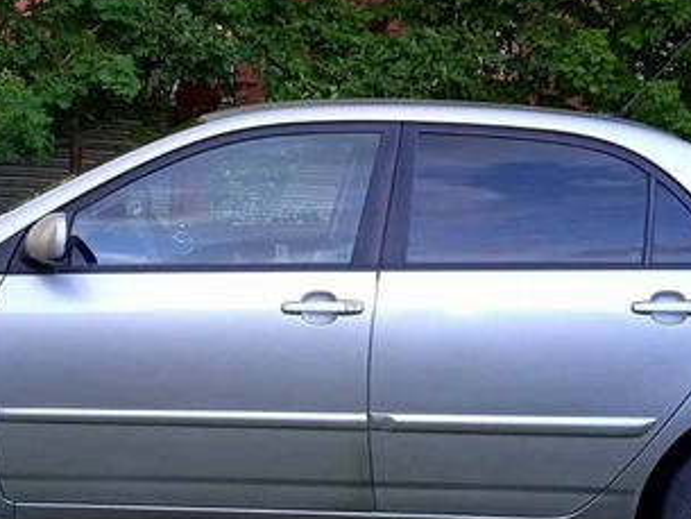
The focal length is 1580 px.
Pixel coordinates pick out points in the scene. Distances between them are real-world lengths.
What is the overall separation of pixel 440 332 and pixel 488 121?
0.77 metres

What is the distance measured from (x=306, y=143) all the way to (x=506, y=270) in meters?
0.77

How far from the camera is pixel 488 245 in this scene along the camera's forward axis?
504cm

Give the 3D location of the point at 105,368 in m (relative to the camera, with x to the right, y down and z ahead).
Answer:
(-0.75, 0.34, 4.89)

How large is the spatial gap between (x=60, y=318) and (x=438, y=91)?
544 centimetres

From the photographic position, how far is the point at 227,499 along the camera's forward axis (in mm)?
4980

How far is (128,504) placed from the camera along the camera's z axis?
4.99m

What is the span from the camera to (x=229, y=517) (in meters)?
5.00

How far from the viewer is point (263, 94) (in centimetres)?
1032

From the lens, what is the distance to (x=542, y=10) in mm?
10185

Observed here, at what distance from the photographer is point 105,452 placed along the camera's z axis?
4.94 meters

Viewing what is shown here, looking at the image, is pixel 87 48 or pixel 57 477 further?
pixel 87 48

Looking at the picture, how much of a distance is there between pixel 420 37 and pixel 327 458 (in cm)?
546

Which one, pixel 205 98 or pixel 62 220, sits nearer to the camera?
pixel 62 220

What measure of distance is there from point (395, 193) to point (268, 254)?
453mm

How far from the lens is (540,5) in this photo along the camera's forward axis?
10178 mm

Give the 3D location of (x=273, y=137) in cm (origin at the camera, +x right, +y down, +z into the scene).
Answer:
(-24, -40, 516)

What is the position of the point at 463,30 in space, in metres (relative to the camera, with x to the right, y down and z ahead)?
(0.74, -1.45, 10.13)

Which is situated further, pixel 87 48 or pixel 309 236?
pixel 87 48

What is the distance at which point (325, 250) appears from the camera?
502cm

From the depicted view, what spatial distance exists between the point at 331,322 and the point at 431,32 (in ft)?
17.4
